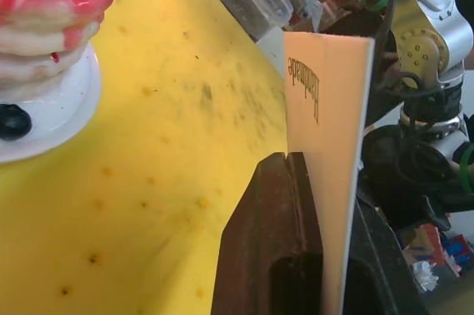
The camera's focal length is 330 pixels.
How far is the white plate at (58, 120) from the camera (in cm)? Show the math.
Real size ≈ 2.2 cm
Opposite edges: (39, 95), (71, 136)
Size in pixels = sqrt((71 - 39)^2 + (136 - 95)^2) = 52 px
Distance from the camera = focal length * real size / size in pixels = 330 * 2.2 / 52 = 14.0 cm
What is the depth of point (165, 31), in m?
0.263
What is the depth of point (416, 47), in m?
0.325
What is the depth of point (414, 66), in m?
0.339
